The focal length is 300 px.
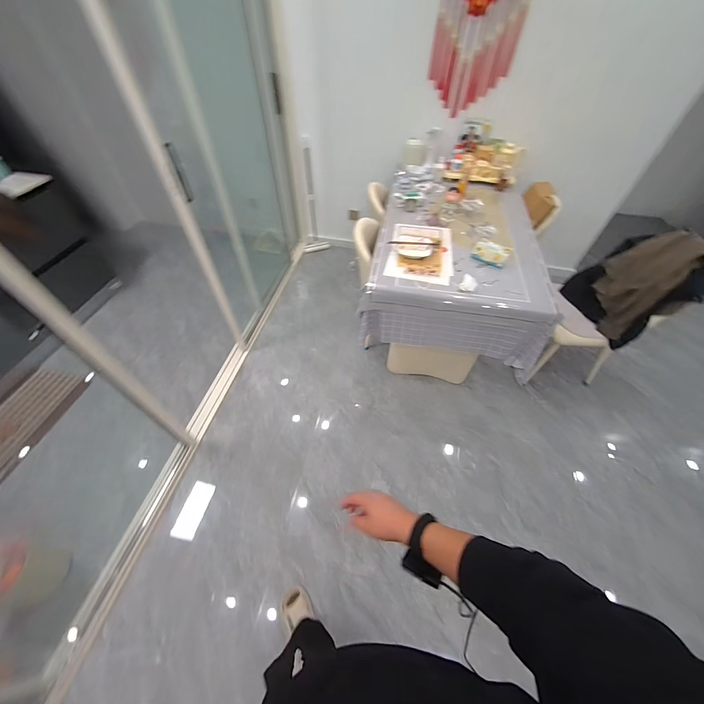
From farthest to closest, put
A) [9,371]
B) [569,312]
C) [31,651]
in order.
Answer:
[9,371], [569,312], [31,651]

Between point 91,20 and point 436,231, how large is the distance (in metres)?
1.455

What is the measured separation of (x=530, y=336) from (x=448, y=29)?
5.942ft

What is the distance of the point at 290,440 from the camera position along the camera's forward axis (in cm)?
166.8

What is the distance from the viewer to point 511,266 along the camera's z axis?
55.03 inches

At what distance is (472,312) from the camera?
4.464 feet

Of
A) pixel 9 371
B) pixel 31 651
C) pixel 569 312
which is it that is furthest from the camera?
pixel 9 371

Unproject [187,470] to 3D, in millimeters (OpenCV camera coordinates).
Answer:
(-873, 628, 1583)

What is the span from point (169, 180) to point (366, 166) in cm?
161.4

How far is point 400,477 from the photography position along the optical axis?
1563mm

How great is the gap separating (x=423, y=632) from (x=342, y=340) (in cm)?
156.1

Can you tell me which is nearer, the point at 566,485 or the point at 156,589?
the point at 156,589

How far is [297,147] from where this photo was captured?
2285 mm

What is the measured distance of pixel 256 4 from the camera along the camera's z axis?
1451 millimetres

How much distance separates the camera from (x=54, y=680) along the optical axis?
1100 mm

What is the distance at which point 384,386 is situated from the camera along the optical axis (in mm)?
1907

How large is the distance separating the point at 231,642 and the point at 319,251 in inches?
103.99

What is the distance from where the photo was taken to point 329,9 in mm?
1706

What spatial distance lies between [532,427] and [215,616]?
1854 mm

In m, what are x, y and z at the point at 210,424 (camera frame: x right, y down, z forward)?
(-0.834, 0.426, 1.749)

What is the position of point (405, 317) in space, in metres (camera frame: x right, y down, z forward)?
(0.259, -0.166, 1.447)

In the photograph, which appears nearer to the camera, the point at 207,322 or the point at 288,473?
the point at 288,473

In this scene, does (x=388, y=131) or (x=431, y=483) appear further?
(x=388, y=131)
